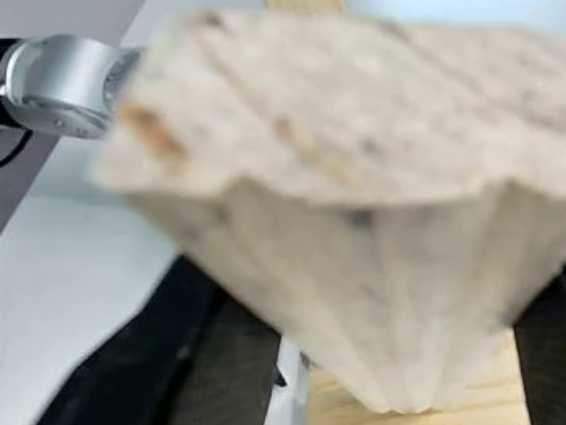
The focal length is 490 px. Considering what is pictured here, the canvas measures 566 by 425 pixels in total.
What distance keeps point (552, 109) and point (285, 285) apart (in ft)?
0.14

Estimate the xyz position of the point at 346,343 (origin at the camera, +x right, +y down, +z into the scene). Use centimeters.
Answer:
(1.1, 2.3, 8.5)

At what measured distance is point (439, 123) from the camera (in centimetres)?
5.6

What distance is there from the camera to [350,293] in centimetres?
6.6

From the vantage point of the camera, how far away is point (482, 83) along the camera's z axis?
5.7cm

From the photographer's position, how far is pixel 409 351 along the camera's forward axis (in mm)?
86

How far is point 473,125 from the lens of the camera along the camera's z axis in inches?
2.19

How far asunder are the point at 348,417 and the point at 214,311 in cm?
20.2

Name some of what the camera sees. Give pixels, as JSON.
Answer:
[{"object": "tilted leg", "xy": [377, 194]}]

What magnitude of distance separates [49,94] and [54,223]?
0.464 ft

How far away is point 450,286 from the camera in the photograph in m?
0.06

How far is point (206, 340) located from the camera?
64 mm

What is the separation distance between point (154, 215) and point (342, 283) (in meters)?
0.02

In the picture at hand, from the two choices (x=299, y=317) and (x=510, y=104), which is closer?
(x=510, y=104)

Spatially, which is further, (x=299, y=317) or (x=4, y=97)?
(x=4, y=97)

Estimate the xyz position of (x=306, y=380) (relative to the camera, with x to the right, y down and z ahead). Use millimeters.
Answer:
(14, 98, 288)

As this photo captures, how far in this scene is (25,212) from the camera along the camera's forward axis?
48.0 centimetres

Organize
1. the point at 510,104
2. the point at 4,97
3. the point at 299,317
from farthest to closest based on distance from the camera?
the point at 4,97, the point at 299,317, the point at 510,104
